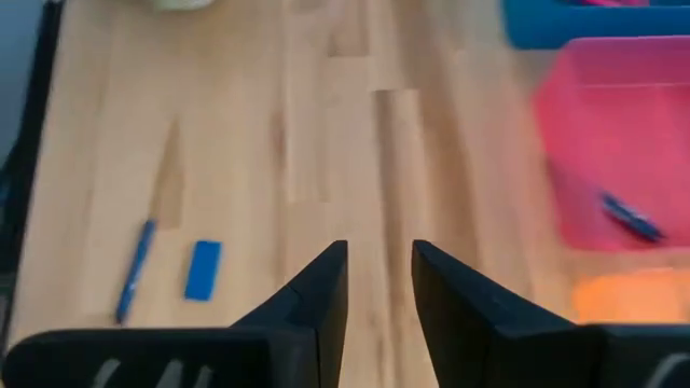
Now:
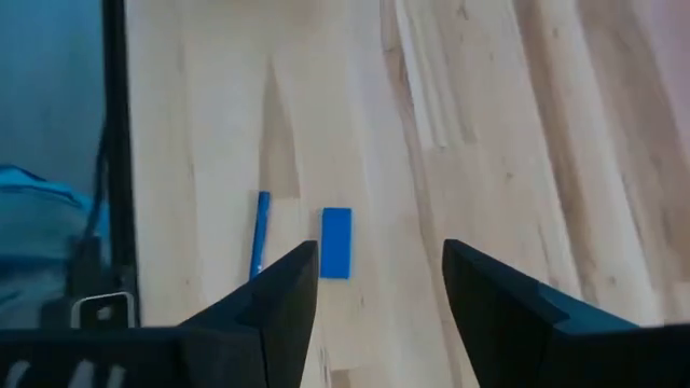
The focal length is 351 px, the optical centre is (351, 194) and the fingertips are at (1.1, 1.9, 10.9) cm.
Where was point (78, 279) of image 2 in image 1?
out of view
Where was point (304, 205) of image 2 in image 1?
[182, 235]
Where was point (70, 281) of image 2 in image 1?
out of view
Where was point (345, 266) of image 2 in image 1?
[208, 290]
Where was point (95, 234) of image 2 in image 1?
out of view
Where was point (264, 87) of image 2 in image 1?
[168, 134]
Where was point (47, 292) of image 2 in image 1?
out of view
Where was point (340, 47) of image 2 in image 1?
[235, 112]
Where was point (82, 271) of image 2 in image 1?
out of view
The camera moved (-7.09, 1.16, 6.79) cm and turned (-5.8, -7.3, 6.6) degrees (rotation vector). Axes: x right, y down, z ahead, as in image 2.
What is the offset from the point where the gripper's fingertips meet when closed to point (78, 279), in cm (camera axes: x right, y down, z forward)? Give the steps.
In image 1: out of view, so can't triangulate
Depth ≈ 23.5 cm
Right of the camera ≈ -18.6 cm
Down from the camera ≈ 5.8 cm
From the fingertips = (right, down, depth) − fingertips = (-18.6, 5.8, 23.5) − (1.1, 1.9, 10.9) = (-19.7, 3.9, 12.6) cm
Would closing now pinch that exact spot? no
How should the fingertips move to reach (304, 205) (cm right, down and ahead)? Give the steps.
In image 1: (182, 235)
Lens distortion: small
Without the rotation = (182, 235) rotated by (5.8, 7.3, -6.6) degrees = (239, 214)
Disparity in x = 239 − 304 = -65 px
Pixels from centre = 239 − 351 = -112 px
Depth = (focal length × move right − pixels from centre × move ahead) ÷ disparity = (351 × (-7.09) − (-112) × 6.79) ÷ (-65) = (-2488.59 − (-760.48)) ÷ (-65) = -1728.11 ÷ (-65) = 26.6 cm
Right of the camera = (x − centre x) × depth ÷ focal length = (304 − 351) × 26.6 ÷ 351 = -3.6 cm
Down from the camera = (y − centre y) × depth ÷ focal length = (205 − 194) × 26.6 ÷ 351 = 0.8 cm
From the fingertips = (right, down, depth) − fingertips = (-3.6, 0.8, 26.6) − (1.1, 1.9, 10.9) = (-4.7, -1.1, 15.7) cm
Would closing now pinch that exact spot? no
